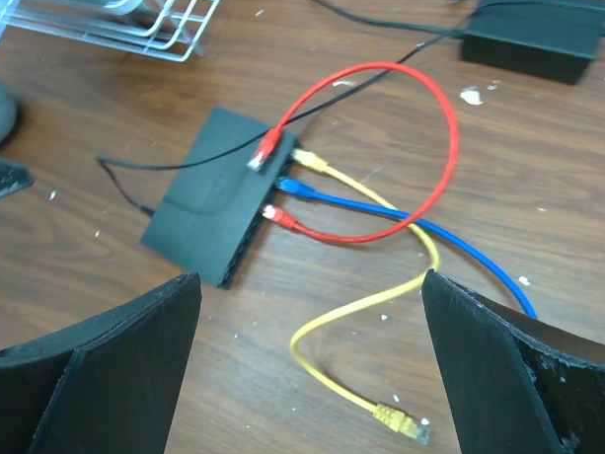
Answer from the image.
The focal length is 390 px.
Taking depth into account, what's the distance between the blue plug seen at 291,186 and the surface at 148,152? Report lengths in inches. 7.3 inches
Say the depth of the red plug seen at 276,215. Report lengths in inches. 14.3 inches
Estimate the camera's range to the yellow plug seen at 306,160. Report lengths in inches. 14.4 inches
Which would the camera see as farther away: the surface at 477,81 or the surface at 148,152? The surface at 148,152
Any idea how far the surface at 185,142 is from the yellow plug seen at 306,160? Report lengths in inches. 5.9 inches
I'd like to know which is nearer the camera: the surface at 140,257 or the surface at 265,326. The surface at 265,326
